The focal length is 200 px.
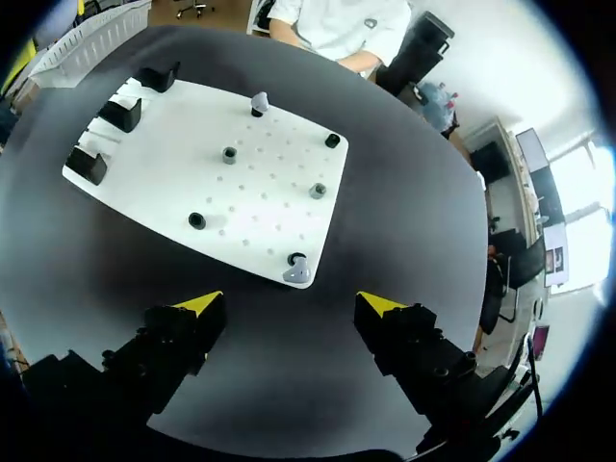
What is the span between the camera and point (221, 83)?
18.6 centimetres

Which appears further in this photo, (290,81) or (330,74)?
(330,74)

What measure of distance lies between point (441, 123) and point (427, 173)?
5.350ft

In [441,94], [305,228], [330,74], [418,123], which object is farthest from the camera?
[441,94]

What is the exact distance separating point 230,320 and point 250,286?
0.03m

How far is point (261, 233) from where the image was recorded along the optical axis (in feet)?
0.51

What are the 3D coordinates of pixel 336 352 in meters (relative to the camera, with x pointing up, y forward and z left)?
(-0.117, 0.157, -0.036)

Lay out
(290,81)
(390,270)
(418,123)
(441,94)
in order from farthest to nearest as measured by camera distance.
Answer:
(441,94)
(418,123)
(290,81)
(390,270)

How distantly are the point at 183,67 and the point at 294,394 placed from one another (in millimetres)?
392

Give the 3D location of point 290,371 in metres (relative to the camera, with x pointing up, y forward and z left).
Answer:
(-0.126, 0.142, 0.006)

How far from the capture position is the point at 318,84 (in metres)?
0.23

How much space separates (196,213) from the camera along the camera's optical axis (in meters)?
0.13

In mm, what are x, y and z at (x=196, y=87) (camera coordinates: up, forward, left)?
(152, 168, 111)

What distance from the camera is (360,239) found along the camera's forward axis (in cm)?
18.8

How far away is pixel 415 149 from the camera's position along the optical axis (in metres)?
0.26

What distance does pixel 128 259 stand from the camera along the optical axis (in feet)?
0.40

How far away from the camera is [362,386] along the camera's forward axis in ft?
0.51

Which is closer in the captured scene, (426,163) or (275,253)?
(275,253)

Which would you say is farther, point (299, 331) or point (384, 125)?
point (384, 125)

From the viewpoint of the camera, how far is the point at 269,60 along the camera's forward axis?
218 millimetres

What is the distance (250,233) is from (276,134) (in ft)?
0.32

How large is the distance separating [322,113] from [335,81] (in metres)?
0.09

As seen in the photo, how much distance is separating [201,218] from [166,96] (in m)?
0.16
